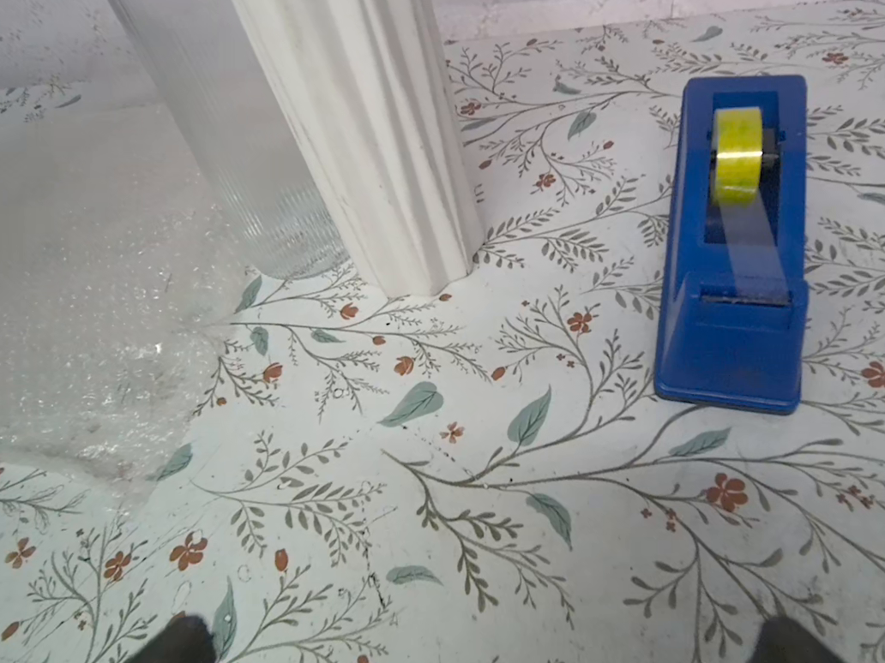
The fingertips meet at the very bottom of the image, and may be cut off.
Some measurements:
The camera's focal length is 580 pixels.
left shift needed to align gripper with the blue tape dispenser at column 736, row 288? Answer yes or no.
No.
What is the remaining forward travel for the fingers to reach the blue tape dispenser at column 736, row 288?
Counting only the direction the gripper points, the blue tape dispenser at column 736, row 288 is ahead of the jaw tips by 0.141 meters.
